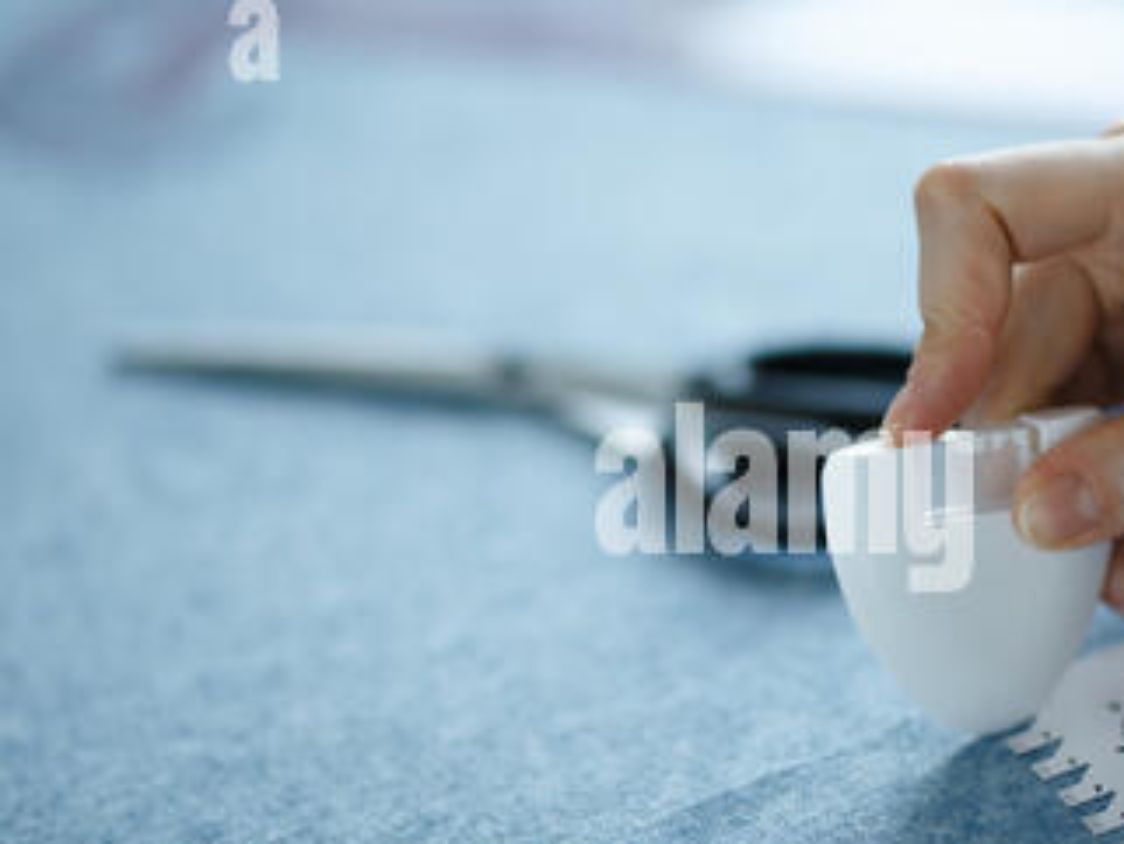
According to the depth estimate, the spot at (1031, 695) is 44.6 cm from the camera.
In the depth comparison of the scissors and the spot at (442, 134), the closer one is the scissors.
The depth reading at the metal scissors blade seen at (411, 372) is 61.5 cm.
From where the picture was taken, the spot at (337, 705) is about 48.2 cm away.
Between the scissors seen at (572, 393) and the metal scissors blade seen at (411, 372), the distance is 4.6 cm.
